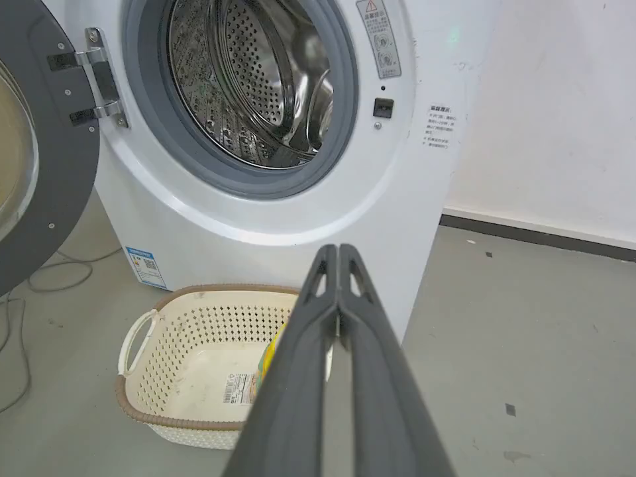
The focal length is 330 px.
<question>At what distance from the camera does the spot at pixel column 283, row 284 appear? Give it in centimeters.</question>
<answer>I'd say 61 centimeters.</answer>
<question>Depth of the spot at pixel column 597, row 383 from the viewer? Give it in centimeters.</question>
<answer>About 60 centimeters.</answer>
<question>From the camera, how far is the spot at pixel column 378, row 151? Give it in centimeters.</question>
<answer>Estimated at 42 centimeters.</answer>
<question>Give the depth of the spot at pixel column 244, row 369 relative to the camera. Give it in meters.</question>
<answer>0.63 meters, roughly.</answer>
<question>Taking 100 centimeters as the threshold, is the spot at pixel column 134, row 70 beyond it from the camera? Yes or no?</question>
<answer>no</answer>
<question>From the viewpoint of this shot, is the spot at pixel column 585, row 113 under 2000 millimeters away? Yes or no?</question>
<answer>yes</answer>
